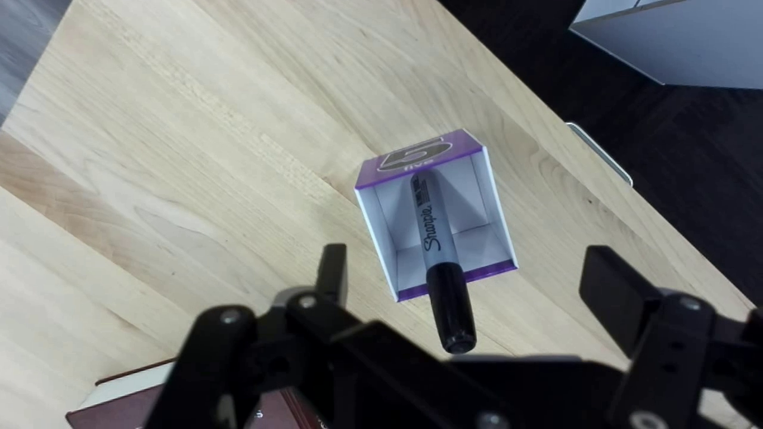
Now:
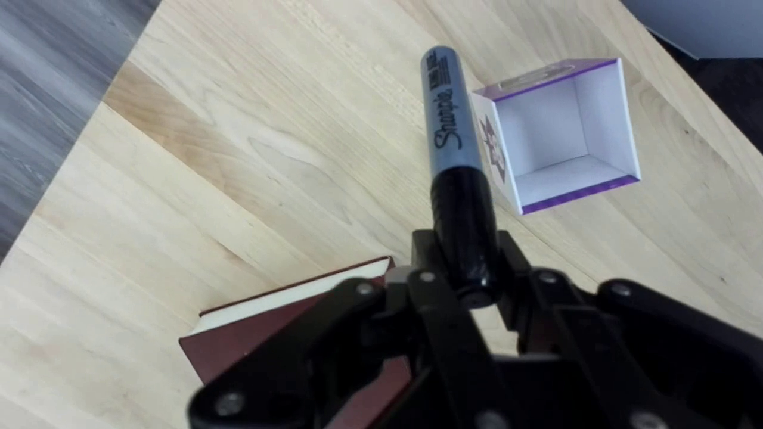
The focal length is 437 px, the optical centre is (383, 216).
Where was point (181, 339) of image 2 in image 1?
[69, 414]
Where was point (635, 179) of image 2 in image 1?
[513, 265]
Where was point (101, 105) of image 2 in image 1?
out of view
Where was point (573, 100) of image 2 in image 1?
[469, 170]
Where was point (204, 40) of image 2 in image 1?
[81, 109]
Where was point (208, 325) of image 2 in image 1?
[98, 399]
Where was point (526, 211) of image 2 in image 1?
[401, 297]
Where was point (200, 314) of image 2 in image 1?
[96, 383]
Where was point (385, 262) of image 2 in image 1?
hidden
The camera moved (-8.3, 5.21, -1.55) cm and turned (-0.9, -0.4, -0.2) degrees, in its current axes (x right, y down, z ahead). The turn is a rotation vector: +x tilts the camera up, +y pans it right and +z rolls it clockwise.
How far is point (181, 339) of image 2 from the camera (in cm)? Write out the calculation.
Same point in image 1: (69, 414)
Lens distortion: small
With the camera's turn undone = (69, 414) rotated by (0.9, 0.4, 0.2) degrees = (75, 404)
Shift in x = 75 - 181 = -106 px
Pixels from centre = 75 - 383 = -308 px
Depth = (focal length * move right - pixels from centre * move ahead) / shift = (437 * (-8.3) - (-308) * (-1.55)) / (-106) = (-3627.1 - 477.4) / (-106) = -4104.5 / (-106) = 38.7 cm
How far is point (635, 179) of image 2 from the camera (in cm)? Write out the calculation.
Same point in image 1: (513, 265)
Lens distortion: small
With the camera's turn undone = (513, 265) rotated by (0.9, 0.4, 0.2) degrees = (516, 259)
Shift in x = 516 - 635 = -119 px
Pixels from centre = 516 - 383 = 133 px
Depth = (focal length * move right - pixels from centre * move ahead) / shift = (437 * (-8.3) - 133 * (-1.55)) / (-119) = (-3627.1 - (-206.15)) / (-119) = -3420.95 / (-119) = 28.7 cm
